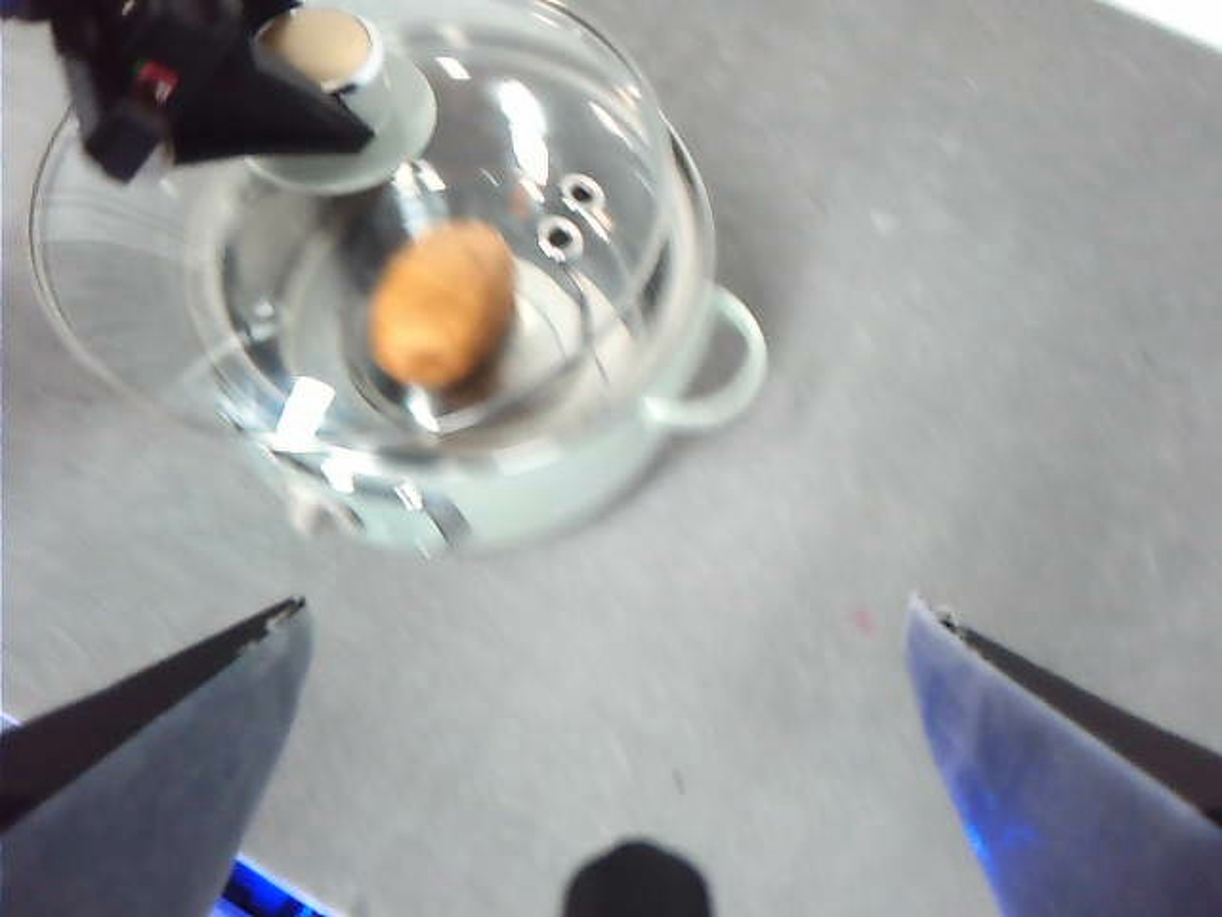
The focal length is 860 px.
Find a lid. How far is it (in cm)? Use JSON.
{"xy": [611, 134], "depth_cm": 42.9}
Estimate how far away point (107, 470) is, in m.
0.477
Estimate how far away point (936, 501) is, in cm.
50.7
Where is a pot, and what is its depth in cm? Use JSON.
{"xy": [650, 430], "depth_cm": 41.2}
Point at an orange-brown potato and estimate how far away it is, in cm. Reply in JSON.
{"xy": [442, 304], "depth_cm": 40.9}
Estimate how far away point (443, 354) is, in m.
0.412
